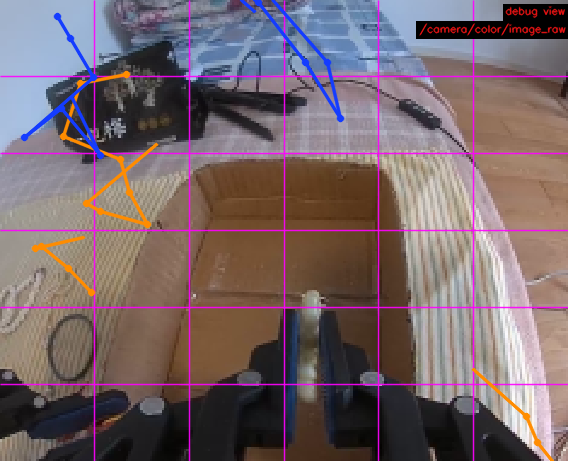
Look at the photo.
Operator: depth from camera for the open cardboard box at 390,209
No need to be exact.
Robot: 21 cm
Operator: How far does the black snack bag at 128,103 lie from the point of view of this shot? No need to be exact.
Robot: 36 cm
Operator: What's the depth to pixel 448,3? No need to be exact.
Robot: 107 cm
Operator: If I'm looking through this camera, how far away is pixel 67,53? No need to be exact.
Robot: 71 cm
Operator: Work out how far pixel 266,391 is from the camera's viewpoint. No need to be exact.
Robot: 8 cm
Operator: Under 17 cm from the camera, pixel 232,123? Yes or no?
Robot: no
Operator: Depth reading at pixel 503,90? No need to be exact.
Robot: 107 cm
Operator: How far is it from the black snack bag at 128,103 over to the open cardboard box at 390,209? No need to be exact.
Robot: 36 cm
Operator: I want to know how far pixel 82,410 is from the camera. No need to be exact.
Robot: 11 cm
